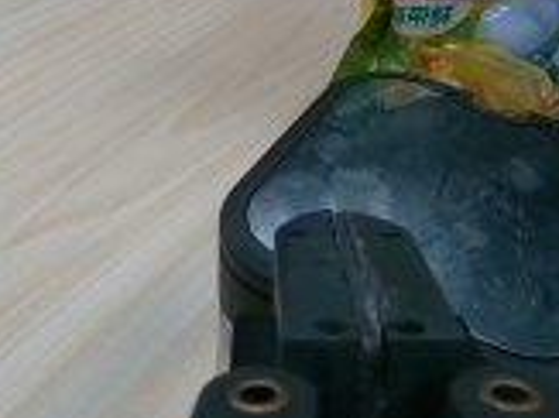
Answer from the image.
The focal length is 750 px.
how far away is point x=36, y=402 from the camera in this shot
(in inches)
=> 8.0 inches
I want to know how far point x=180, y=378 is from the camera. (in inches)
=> 8.4 inches
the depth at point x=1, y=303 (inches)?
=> 9.0 inches
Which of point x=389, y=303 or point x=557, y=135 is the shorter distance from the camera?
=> point x=389, y=303
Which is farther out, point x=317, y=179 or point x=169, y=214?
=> point x=169, y=214
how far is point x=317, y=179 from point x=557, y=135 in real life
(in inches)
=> 2.4 inches
